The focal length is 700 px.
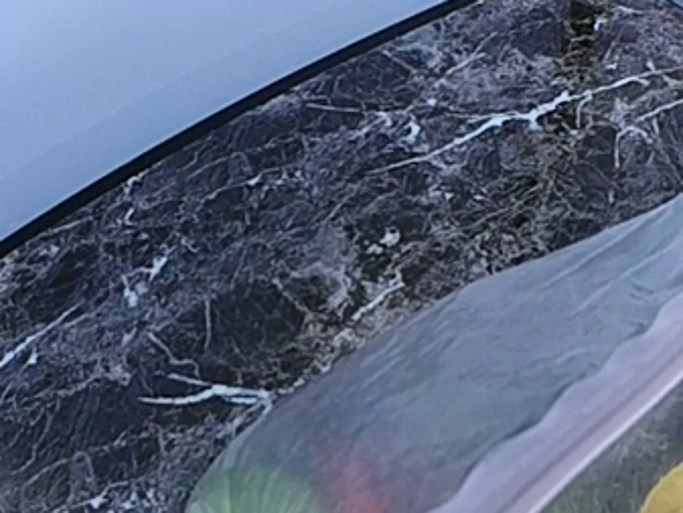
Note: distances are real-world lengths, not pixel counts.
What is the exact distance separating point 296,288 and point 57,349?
0.162 meters

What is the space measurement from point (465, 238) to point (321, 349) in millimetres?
128

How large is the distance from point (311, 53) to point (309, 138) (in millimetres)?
114

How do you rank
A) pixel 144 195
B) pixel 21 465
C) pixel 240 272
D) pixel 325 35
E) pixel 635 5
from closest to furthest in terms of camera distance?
pixel 21 465 → pixel 240 272 → pixel 144 195 → pixel 325 35 → pixel 635 5

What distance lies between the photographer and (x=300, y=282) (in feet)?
1.477

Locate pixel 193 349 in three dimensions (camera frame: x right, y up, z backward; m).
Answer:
(-0.092, -0.057, -0.423)

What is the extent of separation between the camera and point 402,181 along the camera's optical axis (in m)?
0.501

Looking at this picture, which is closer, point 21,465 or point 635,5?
point 21,465

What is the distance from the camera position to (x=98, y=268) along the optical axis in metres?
0.462

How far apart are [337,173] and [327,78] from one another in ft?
0.366

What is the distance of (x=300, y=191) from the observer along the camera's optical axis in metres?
0.497

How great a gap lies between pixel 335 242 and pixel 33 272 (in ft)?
0.706

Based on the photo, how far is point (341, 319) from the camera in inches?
17.07

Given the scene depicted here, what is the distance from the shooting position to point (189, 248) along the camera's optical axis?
18.51 inches

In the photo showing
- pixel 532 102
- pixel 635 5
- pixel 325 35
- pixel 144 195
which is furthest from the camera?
pixel 635 5

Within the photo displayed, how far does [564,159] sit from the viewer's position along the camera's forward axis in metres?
0.514

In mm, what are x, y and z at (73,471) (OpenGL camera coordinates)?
(-158, -124, -376)

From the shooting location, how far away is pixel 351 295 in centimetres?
44.4

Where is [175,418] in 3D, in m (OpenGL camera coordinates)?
(-0.098, -0.095, -0.396)

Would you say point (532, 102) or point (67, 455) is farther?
point (532, 102)

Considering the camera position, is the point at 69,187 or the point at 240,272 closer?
the point at 240,272

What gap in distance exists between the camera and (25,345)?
1.401 feet

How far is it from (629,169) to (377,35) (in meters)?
0.262
